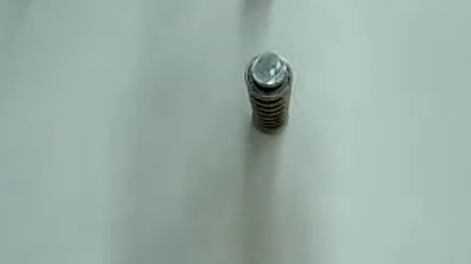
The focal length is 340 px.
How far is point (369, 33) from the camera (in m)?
0.168
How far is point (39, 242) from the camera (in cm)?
15.7
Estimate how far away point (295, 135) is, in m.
0.160
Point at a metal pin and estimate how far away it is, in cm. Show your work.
Position in the image: (271, 76)
Opposite edges: (248, 92), (290, 92)
Size in the image = 290 − 248 = 42 px
Physical size ≈ 1.4 cm
Depth = focal length × physical size ÷ size in the image = 340 × 1.4 ÷ 42 = 11.3 cm
